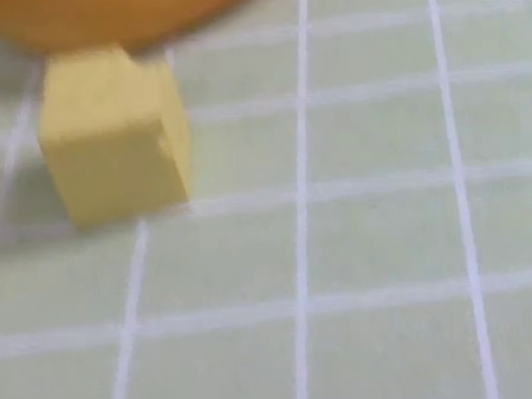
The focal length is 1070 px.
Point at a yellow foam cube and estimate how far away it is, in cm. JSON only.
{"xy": [114, 128], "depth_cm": 30.8}
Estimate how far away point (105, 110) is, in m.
0.312
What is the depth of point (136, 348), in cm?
29.1
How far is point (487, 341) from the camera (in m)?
0.279
